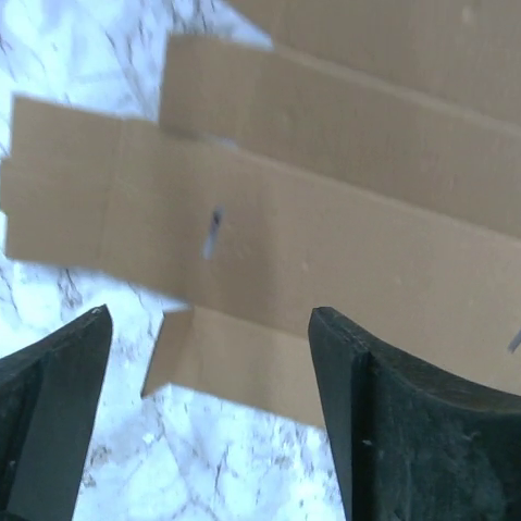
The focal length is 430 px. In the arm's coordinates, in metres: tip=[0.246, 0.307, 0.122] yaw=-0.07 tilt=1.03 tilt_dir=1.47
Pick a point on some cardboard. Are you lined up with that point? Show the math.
Cardboard: pixel (334, 235)
Spot straight below the gripper: (205, 319)
Error right in the image ≈ 0.067 m
Error up in the image ≈ 0.043 m
Image right, in the arm's axes = (cos(yaw), sin(yaw)) = (cos(-0.07), sin(-0.07)) = (0.998, -0.070)
Image up, in the arm's axes = (-sin(yaw), cos(yaw)) = (0.070, 0.998)
Move = error right × image right + error up × image up = 0.067 × (0.998, -0.070) + 0.043 × (0.070, 0.998) = (0.070, 0.038) m
New position = tip + move = (0.246, 0.307) + (0.070, 0.038) = (0.316, 0.345) m
Distance to move = √(0.070² + 0.038²) = 0.080 m
Lined up (within 0.02 m)? 0.080 ≥ 0.02, so no
